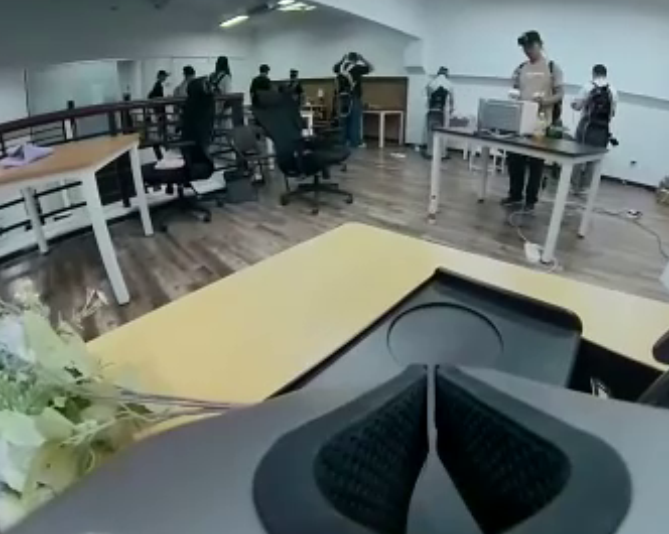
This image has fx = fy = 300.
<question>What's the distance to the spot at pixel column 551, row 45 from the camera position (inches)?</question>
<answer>About 118.2 in from the camera.</answer>
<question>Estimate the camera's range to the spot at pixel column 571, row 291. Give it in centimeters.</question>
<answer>Looks like 31.9 cm.</answer>
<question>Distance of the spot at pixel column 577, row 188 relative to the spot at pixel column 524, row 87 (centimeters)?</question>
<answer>Close to 166.4 cm.</answer>
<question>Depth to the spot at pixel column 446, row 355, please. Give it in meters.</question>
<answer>It's about 0.190 m away.</answer>
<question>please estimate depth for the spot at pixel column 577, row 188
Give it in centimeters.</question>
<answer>It's roughly 281.7 cm from the lens.</answer>
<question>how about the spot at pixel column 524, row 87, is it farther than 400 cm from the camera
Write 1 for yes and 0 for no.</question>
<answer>0</answer>
